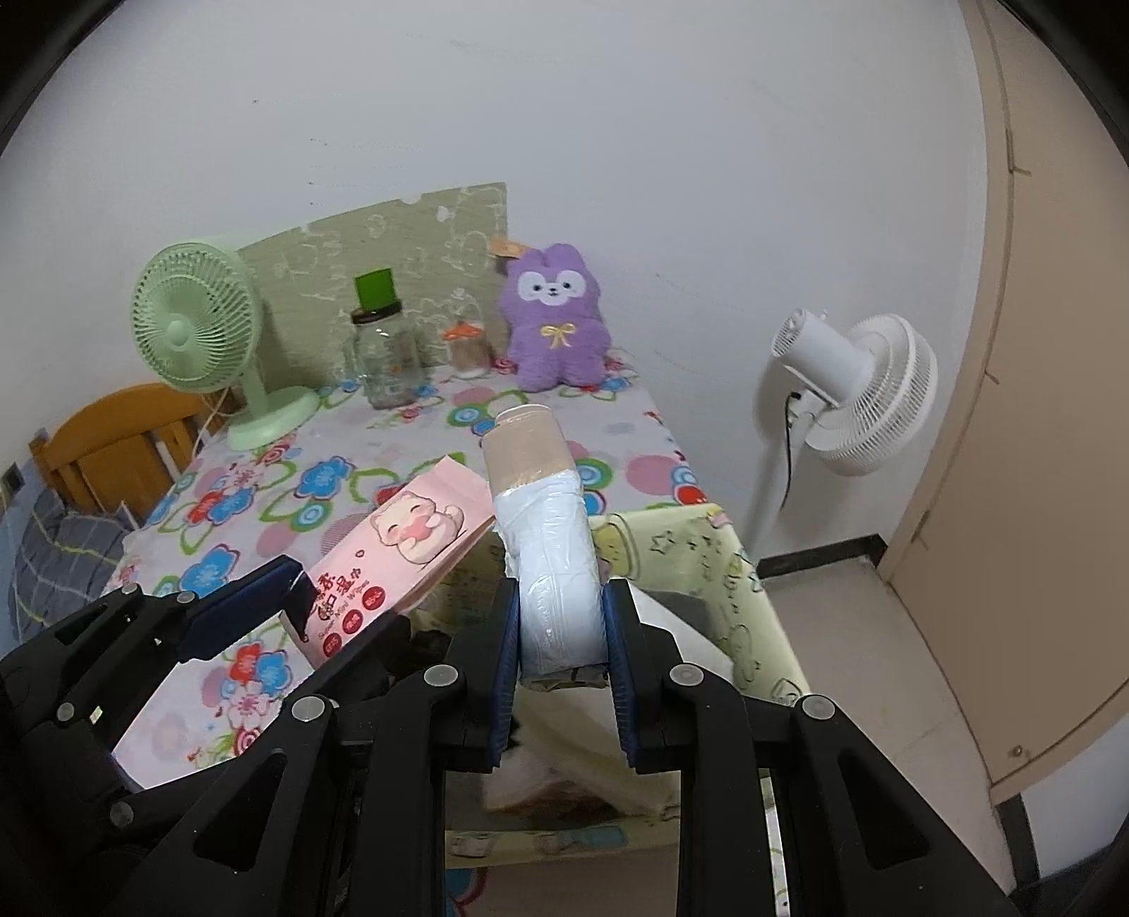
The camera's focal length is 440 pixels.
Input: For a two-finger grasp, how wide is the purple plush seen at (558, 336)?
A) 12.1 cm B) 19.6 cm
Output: A
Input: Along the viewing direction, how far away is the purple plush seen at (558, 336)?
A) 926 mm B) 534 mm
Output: B
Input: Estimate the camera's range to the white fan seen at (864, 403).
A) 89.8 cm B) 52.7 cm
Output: B
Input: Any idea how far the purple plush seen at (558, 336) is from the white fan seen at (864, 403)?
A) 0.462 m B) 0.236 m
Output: A
